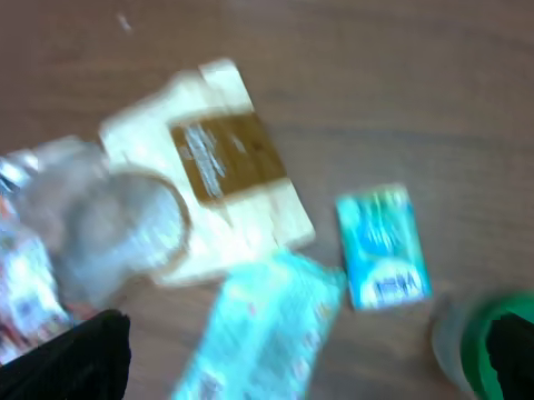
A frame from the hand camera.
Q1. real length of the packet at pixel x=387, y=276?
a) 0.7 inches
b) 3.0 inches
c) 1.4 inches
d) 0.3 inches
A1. b

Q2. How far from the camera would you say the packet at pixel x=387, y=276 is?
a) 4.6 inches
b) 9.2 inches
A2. b

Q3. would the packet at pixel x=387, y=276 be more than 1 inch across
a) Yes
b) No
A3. a

